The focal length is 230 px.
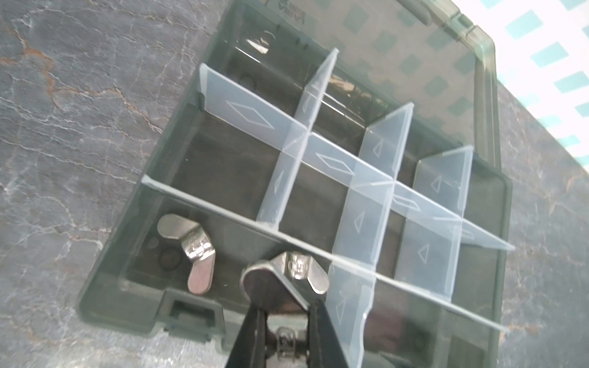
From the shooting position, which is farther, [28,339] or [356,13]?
[356,13]

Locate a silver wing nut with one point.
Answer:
(295, 269)

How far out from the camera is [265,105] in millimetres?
147

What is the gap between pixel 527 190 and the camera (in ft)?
1.12

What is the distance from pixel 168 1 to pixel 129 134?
0.11 meters

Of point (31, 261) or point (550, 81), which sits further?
point (550, 81)

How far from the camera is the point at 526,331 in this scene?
30.1 centimetres

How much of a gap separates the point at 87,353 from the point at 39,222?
0.08m

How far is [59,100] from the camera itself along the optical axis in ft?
0.48

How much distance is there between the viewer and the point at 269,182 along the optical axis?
0.19 m

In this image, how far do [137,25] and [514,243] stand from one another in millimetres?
468

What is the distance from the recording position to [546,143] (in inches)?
14.90

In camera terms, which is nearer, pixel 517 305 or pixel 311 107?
pixel 311 107

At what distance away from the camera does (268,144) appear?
195 mm

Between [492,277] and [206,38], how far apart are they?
0.33m

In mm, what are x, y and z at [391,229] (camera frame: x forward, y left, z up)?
(237, -96, -43)

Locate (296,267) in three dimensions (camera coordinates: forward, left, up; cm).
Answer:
(17.6, -0.1, -5.9)

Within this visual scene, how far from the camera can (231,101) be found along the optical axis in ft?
0.51
